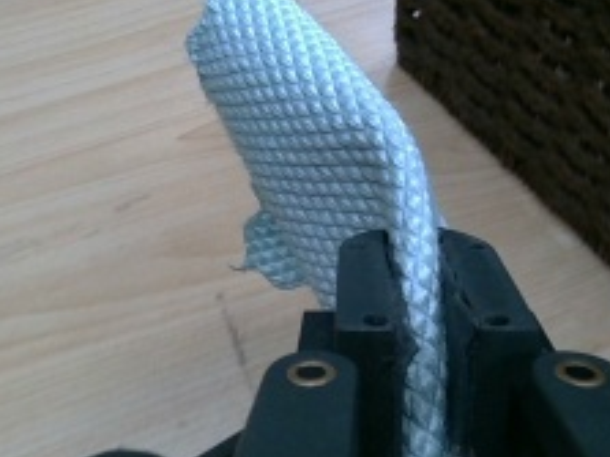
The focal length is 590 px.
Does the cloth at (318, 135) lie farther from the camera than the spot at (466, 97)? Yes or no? no
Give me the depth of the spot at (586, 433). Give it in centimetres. Looks like 5.8 centimetres.
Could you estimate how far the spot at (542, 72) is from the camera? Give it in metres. Approximately 0.204 metres.
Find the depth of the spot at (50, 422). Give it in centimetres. Close to 18.8 centimetres.
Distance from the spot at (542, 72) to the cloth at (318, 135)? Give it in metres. About 0.131 metres.
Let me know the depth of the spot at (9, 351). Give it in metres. The spot at (9, 351) sits about 0.203 metres away.
